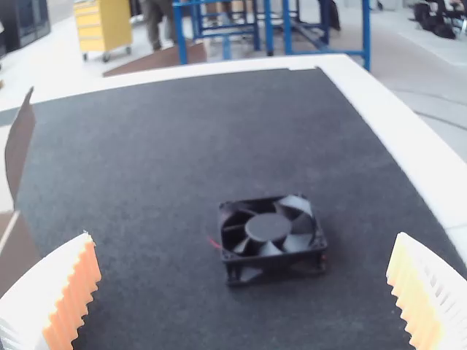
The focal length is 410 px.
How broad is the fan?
9.2 centimetres.

